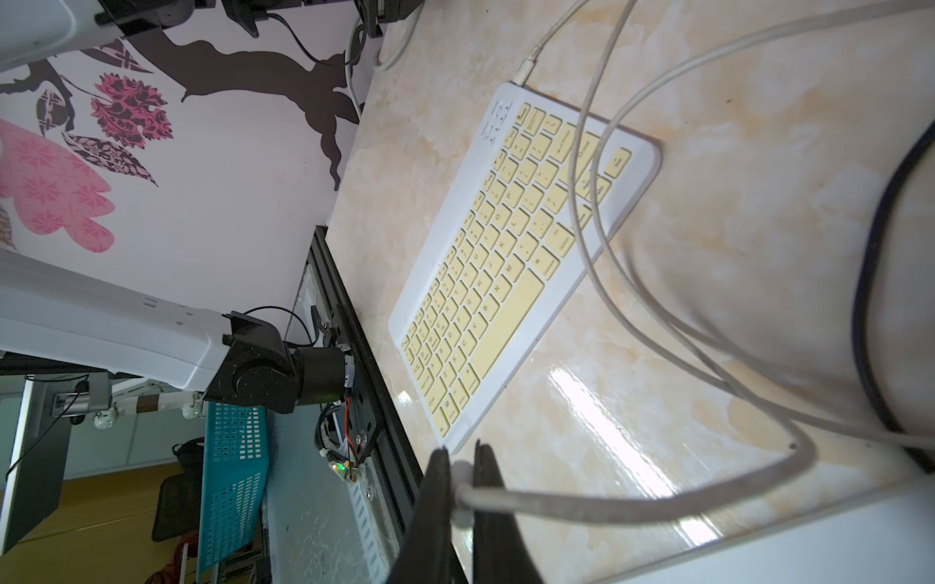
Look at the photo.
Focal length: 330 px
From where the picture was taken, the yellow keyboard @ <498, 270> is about 24.3 cm away.
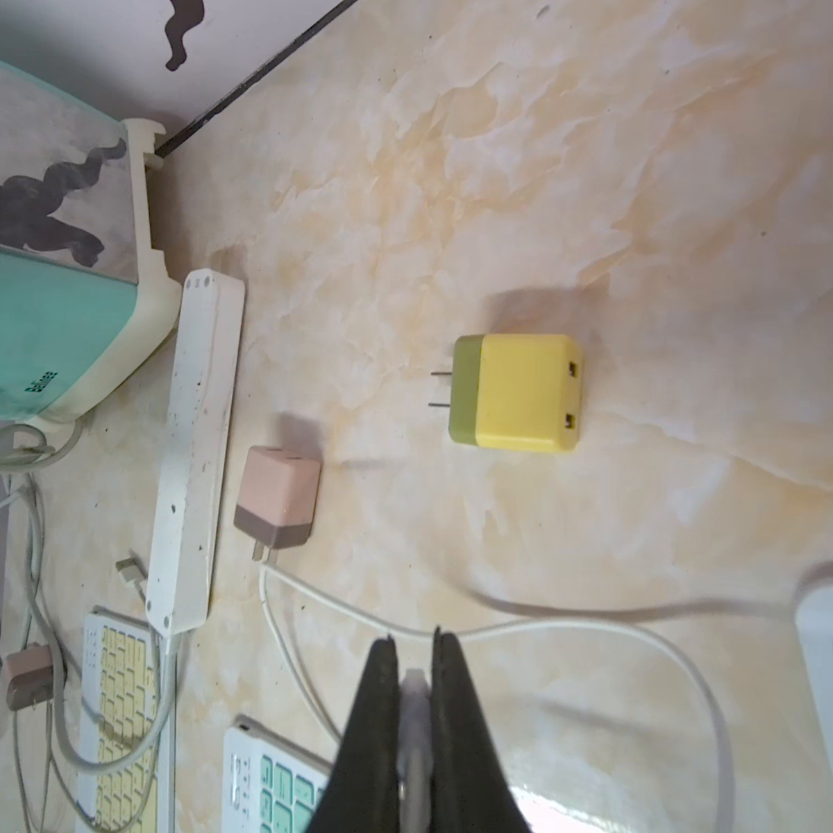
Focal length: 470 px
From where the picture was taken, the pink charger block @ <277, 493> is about 25.2 cm away.
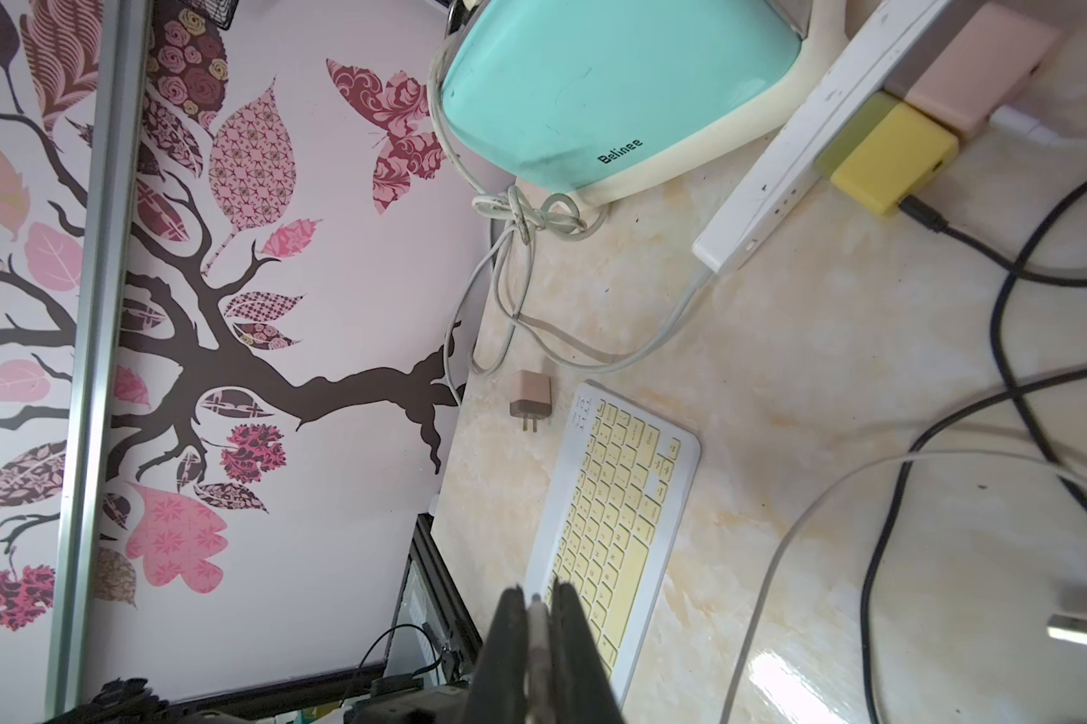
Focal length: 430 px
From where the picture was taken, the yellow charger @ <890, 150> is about 21.7 cm away.
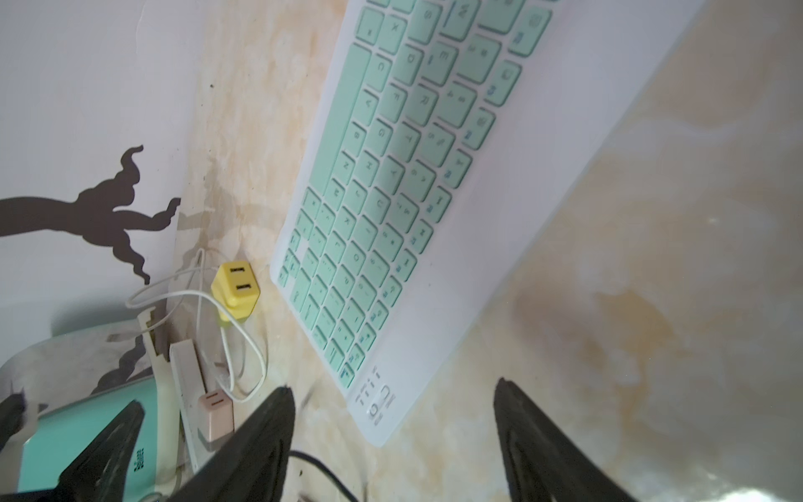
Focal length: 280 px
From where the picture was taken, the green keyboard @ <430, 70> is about 13.4 cm away.
